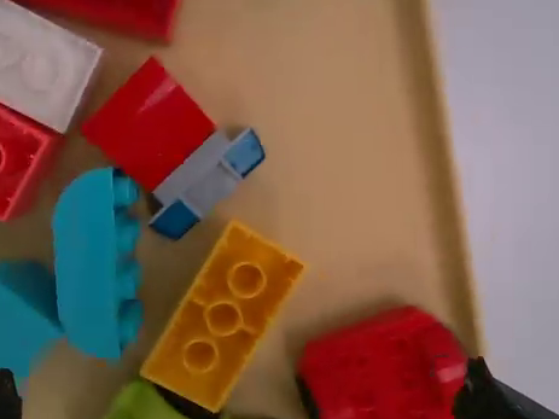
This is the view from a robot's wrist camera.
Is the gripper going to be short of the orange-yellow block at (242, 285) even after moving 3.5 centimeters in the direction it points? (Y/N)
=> Y
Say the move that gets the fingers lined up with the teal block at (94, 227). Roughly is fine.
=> Shift 4 centimeters left and 1 centimeter up.
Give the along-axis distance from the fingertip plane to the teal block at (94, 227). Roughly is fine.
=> 6 centimeters in the pointing direction.
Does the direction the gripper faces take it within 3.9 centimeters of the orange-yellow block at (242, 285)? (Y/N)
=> Y
